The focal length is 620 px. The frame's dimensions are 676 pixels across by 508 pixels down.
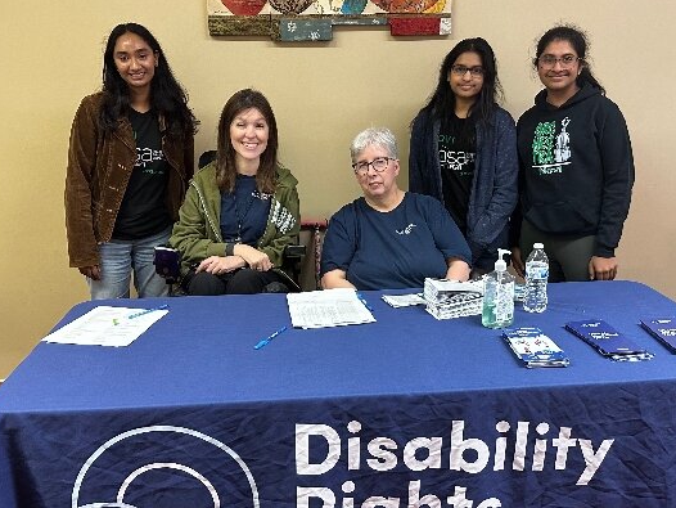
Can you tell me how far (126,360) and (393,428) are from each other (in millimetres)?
681

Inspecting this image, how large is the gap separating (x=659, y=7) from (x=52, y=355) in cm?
291

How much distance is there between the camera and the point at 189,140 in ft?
8.64

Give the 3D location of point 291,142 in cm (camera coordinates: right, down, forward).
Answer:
(-22, -52, 294)

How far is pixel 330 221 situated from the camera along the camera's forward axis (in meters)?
2.30

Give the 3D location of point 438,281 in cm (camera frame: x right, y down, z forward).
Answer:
(31, 8, 190)

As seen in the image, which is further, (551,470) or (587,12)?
(587,12)

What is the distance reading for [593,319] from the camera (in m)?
1.68

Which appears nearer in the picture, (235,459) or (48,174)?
(235,459)

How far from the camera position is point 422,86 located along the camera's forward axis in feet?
9.45

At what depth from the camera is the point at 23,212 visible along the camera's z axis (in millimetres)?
2952

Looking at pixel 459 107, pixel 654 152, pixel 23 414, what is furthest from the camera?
pixel 654 152

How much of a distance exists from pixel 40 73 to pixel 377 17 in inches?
59.4

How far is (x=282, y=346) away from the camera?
1576 mm

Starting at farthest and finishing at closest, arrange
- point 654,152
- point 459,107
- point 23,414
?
point 654,152 → point 459,107 → point 23,414

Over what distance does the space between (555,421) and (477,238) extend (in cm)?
121

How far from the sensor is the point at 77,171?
8.26 feet

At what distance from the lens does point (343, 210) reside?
230 cm

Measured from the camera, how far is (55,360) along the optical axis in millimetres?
1542

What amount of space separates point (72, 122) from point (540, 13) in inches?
84.3

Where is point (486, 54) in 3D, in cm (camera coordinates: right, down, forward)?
(59, -78, 243)

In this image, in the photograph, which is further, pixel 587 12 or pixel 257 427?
pixel 587 12

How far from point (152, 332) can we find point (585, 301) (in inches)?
50.5
